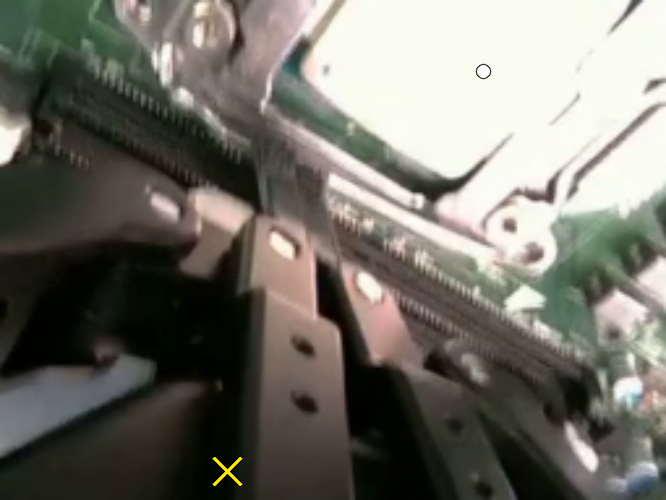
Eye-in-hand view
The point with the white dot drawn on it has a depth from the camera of 14.3 centimetres.
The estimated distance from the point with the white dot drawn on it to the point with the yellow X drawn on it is 9.3 centimetres.
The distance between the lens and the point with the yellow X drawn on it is 7.5 centimetres.
